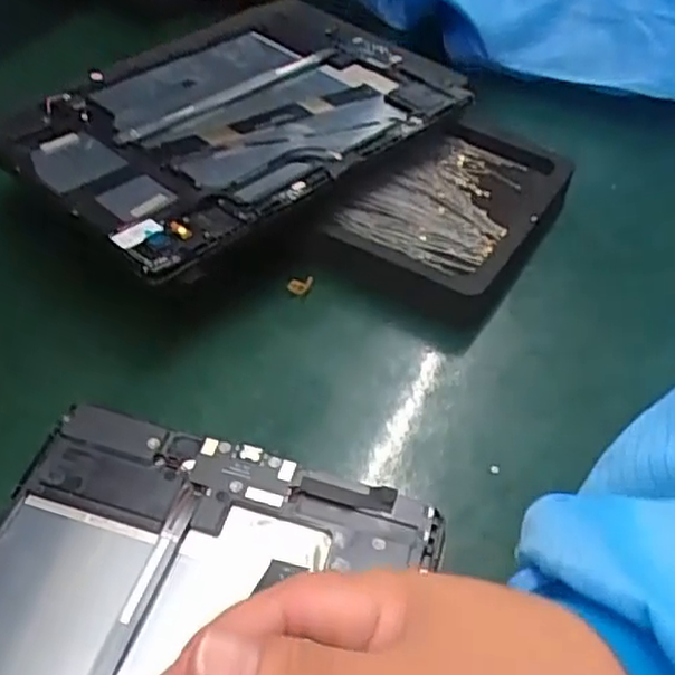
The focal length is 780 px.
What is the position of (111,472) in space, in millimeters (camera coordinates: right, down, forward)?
(-83, 50, 282)

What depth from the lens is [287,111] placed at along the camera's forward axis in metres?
0.435

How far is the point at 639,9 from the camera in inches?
21.12

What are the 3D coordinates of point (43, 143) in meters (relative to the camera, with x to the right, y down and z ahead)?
(-0.148, -0.097, 0.391)

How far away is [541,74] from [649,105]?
0.078 m

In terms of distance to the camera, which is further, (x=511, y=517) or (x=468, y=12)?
(x=468, y=12)

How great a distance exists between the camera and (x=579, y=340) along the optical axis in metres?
0.403

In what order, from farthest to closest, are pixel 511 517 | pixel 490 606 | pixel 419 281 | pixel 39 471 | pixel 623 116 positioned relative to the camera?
pixel 623 116 > pixel 419 281 > pixel 511 517 > pixel 39 471 > pixel 490 606

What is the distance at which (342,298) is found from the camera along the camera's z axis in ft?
1.299

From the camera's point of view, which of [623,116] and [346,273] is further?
[623,116]

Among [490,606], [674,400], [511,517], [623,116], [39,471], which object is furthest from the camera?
[623,116]

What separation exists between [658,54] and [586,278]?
21.1cm

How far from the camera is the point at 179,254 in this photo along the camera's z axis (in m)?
0.340

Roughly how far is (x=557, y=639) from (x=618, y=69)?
47.2cm

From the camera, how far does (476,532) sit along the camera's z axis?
0.315m

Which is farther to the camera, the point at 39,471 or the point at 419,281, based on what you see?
the point at 419,281

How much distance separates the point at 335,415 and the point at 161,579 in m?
0.120

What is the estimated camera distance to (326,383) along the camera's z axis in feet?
1.169

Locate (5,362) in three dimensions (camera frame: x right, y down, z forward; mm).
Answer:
(-147, 11, 339)

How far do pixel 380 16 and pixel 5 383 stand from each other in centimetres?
42.6

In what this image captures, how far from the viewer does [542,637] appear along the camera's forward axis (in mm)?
178

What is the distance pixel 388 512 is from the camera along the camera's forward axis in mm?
282

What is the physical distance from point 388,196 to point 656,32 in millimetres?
250
